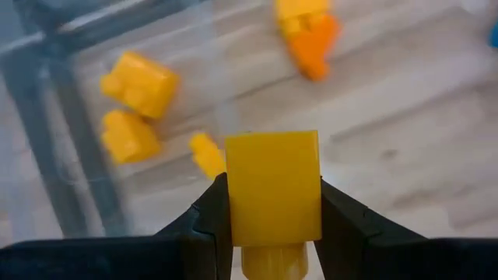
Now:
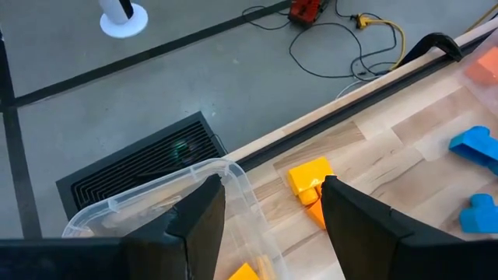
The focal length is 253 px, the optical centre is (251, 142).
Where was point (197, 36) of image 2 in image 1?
out of view
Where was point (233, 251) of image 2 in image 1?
[197, 81]
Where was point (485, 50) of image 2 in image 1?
out of view
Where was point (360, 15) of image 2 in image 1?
out of view
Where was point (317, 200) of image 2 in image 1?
[301, 33]
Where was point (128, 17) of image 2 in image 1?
out of view
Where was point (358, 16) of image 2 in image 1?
out of view
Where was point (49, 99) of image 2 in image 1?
out of view
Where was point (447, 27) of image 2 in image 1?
out of view
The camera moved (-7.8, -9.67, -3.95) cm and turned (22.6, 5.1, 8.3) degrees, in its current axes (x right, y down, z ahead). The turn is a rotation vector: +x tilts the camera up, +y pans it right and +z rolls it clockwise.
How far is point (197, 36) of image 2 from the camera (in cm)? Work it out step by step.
In image 1: out of view, so can't triangulate
Estimated depth ≈ 160.5 cm
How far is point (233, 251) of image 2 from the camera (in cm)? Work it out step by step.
In image 1: (197, 81)
Lens distortion: small
With the camera's turn undone = (197, 81) rotated by (-22.6, -5.1, -8.3) degrees = (172, 192)
Disparity in x = 172 - 233 = -61 px
Pixels from centre = 172 - 251 = -79 px
Depth = (focal length × move right - pixels from centre × move ahead) / disparity = (253 × (-7.8) - (-79) × (-3.95)) / (-61) = (-1973.4 - 312.05) / (-61) = -2285.45 / (-61) = 37.5 cm
